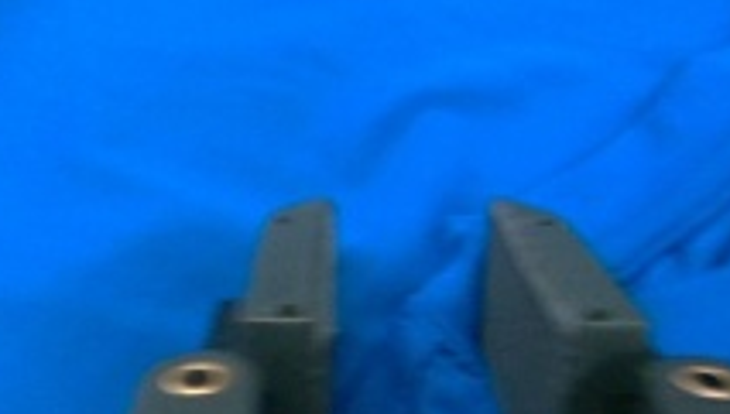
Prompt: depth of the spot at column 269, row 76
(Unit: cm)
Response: approximately 13.0 centimeters

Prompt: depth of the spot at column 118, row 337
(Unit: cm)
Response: approximately 9.5 centimeters

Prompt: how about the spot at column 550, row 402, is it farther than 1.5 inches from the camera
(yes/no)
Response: yes

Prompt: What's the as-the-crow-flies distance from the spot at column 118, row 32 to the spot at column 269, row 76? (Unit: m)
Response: approximately 0.031 meters

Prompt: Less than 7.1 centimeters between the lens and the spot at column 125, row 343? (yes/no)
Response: no

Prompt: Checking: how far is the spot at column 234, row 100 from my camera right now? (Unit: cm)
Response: approximately 12.6 centimeters

